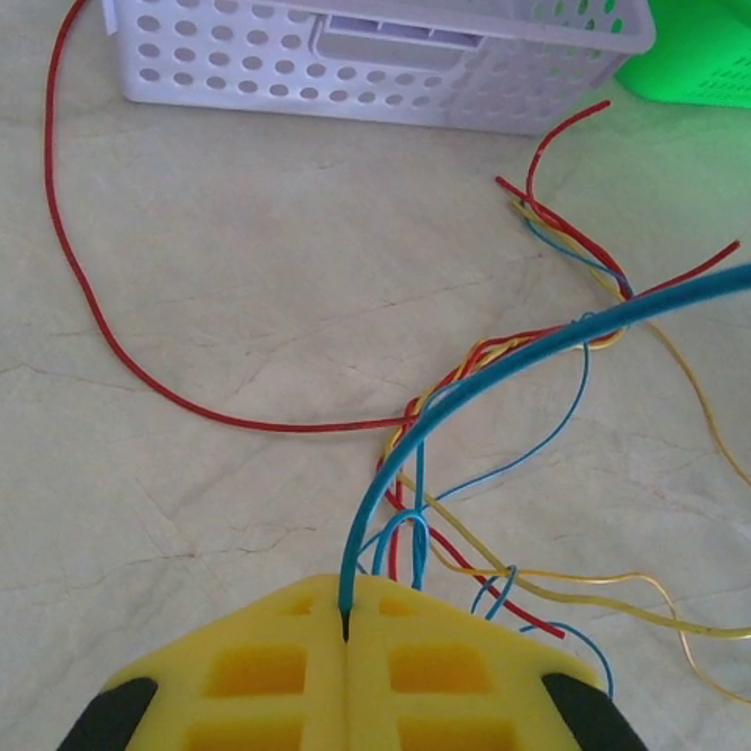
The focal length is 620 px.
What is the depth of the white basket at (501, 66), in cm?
29.6
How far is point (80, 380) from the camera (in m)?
0.252
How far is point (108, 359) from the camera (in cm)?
25.7
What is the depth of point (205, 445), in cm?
25.8
